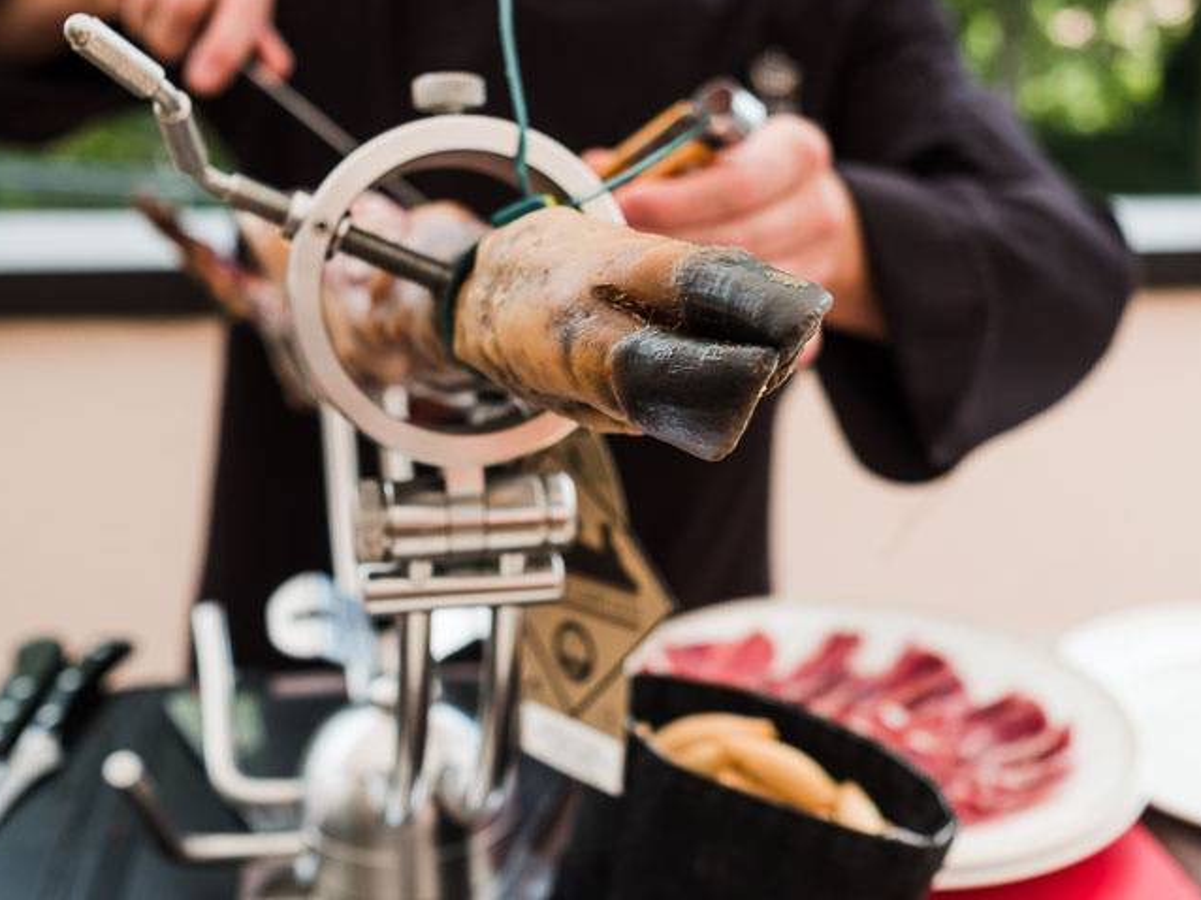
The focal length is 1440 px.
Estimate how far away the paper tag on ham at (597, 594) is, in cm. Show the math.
Opposite edges: (602, 435), (549, 766)
Physical size ≈ 13.4 cm
Size in the image = √((602 − 549)² + (766 − 435)²) = 335 px
Depth = focal length × physical size ÷ size in the image = 1440 × 13.4 ÷ 335 = 57.6 cm
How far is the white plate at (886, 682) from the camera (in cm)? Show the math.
Opposite edges: (734, 601), (1089, 859)
Physical size ≈ 24.2 cm
Size in the image = √((1089 − 734)² + (859 − 601)²) = 439 px
Depth = focal length × physical size ÷ size in the image = 1440 × 24.2 ÷ 439 = 79.4 cm
